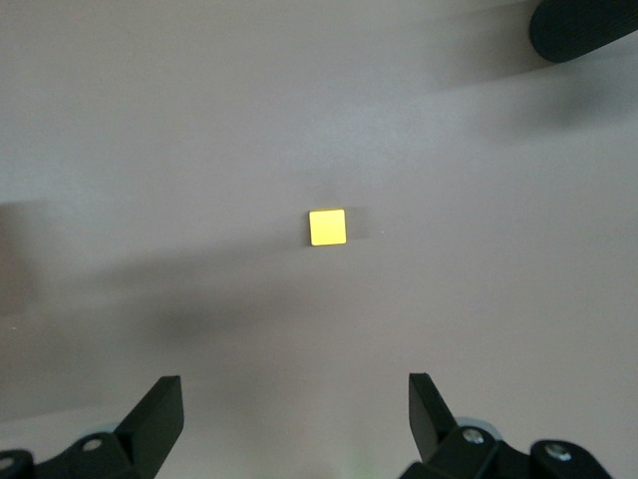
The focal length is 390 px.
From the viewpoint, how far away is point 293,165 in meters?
0.594

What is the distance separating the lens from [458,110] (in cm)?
58.6

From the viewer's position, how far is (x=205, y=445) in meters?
0.662

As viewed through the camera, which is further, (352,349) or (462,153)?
(352,349)

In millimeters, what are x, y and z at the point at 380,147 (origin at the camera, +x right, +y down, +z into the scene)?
(90, -144, 592)

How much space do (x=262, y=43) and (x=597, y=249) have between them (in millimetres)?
621

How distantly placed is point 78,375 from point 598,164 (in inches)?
35.92

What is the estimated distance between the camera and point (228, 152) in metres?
0.589

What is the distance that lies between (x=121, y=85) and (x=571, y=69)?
2.235ft

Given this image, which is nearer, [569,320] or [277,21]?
[277,21]

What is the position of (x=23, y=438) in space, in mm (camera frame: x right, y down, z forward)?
(-508, 336, 653)

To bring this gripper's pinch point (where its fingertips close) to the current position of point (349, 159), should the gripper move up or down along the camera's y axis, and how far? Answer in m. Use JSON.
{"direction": "up", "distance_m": 0.186}

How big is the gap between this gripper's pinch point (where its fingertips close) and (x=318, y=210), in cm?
45.3

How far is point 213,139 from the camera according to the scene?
585 mm

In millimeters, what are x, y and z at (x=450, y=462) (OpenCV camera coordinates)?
(33, 57, 98)

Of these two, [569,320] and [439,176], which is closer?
[439,176]

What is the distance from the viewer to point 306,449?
66.7cm

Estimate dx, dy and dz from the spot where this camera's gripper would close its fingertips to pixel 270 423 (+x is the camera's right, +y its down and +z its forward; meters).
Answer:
(-0.076, 0.253, 0.495)

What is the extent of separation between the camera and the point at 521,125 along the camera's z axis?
1.941 ft

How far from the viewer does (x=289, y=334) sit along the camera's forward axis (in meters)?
0.635

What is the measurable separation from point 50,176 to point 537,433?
0.914m

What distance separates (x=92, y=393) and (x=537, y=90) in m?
0.869

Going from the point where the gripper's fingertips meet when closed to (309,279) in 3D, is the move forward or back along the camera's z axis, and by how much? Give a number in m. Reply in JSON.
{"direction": "forward", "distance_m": 0.458}

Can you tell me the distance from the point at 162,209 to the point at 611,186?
0.710 meters

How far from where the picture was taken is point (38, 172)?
1.926 feet
